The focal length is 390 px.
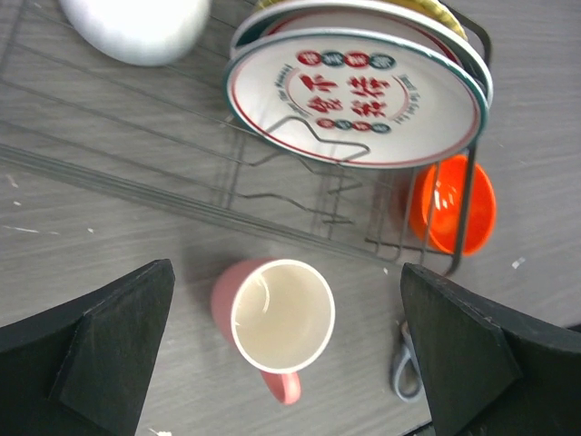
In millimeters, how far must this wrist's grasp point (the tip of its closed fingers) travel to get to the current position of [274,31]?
170

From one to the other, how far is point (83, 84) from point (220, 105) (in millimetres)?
117

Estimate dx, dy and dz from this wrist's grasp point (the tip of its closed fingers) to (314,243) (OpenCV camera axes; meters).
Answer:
(0.028, 0.008, 0.262)

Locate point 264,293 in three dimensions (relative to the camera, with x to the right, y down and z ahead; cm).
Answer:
(-2.5, 7.3, 37.7)

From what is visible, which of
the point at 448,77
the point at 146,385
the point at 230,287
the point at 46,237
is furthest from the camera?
the point at 46,237

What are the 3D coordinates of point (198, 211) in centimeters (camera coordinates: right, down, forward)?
(-8.5, -0.6, 36.3)

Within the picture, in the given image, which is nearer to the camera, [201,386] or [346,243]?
[201,386]

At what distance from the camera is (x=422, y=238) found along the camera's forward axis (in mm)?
418

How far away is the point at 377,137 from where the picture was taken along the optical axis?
36.2cm

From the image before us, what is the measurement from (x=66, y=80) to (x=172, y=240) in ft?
0.518

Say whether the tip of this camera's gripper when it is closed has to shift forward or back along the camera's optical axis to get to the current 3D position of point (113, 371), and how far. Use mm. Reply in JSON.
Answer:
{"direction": "back", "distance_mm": 49}

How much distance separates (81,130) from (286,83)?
175 mm

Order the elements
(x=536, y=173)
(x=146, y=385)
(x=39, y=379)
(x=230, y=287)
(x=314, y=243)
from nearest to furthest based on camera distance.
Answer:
(x=39, y=379), (x=146, y=385), (x=230, y=287), (x=314, y=243), (x=536, y=173)

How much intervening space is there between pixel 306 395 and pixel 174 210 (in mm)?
229

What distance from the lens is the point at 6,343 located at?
70 mm

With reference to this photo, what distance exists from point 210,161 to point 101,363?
29.1 centimetres

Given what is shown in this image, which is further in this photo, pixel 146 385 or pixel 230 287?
pixel 230 287

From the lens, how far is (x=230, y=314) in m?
0.269

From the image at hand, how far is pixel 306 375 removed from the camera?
0.401 meters

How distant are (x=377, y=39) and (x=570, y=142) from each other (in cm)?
56.4

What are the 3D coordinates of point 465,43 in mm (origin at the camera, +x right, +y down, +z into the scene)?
(103, -103, 230)

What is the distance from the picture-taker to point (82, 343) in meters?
0.086

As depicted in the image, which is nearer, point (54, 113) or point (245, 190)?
point (54, 113)

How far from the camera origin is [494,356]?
0.080 meters

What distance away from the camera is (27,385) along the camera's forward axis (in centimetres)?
6.8

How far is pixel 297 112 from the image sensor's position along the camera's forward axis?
13.63 inches

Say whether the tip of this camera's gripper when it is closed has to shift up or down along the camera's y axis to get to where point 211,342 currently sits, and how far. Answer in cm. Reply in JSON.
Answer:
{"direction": "down", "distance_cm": 9.6}
